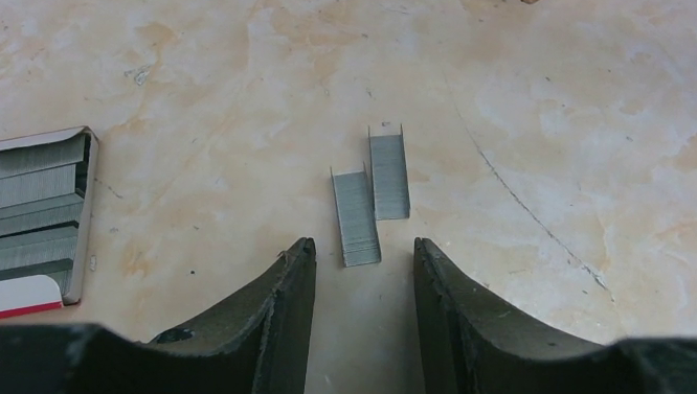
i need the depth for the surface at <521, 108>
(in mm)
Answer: 179 mm
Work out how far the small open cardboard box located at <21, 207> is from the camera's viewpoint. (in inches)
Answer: 6.5 in
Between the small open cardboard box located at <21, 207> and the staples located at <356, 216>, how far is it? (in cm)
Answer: 12.0 cm
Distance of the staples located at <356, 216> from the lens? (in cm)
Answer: 16.1 cm
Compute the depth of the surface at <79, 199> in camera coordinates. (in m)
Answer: 0.165 m
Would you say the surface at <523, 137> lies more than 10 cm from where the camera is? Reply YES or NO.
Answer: YES
